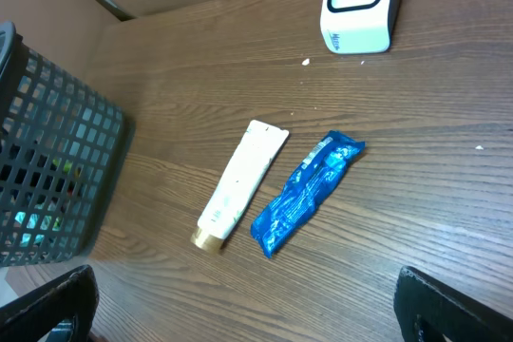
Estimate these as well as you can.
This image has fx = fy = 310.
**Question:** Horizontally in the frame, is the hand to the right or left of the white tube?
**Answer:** Left

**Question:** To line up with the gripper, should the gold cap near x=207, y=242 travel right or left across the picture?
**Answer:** Right

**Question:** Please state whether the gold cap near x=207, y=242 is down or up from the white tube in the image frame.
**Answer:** Down

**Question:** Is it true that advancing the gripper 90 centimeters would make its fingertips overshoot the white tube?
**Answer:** Yes

